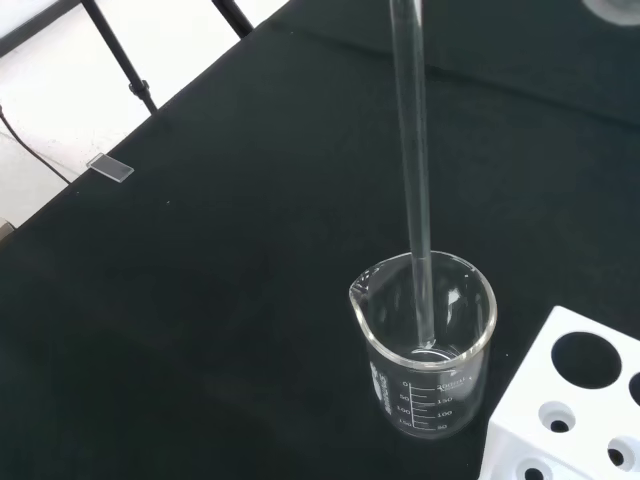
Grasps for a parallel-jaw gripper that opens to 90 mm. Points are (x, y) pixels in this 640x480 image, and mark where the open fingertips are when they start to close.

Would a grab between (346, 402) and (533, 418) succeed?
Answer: No

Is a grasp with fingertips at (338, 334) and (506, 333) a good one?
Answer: Yes

